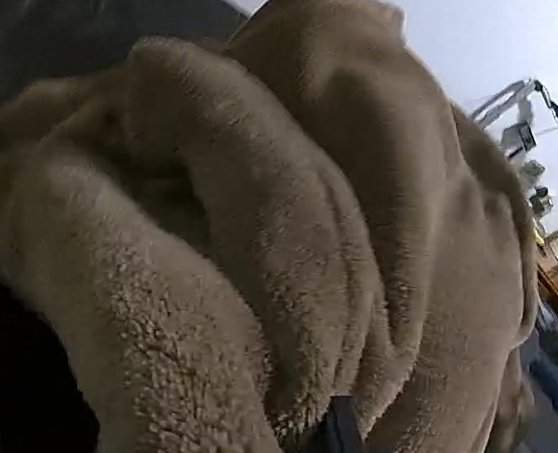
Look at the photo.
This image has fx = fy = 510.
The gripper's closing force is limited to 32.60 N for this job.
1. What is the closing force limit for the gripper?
The gripper's closing force is limited to 32.60 N.
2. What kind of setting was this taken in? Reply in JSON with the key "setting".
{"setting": "indoors, in a room with a pale wall"}
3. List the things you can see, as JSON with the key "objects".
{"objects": ["fluffy brown fabric", "dark surface", "pale wall", "grey jointed or bent frame in the background"]}
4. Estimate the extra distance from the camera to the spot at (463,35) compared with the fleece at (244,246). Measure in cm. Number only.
157.0
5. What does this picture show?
A fluffy brown blanket or fleece lies bunched up in thick folds close to the camera, with a pale wall and some blurry equipment behind it.
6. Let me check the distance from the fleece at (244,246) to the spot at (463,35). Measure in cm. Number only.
185.0
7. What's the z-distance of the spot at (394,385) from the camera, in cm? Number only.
11.8
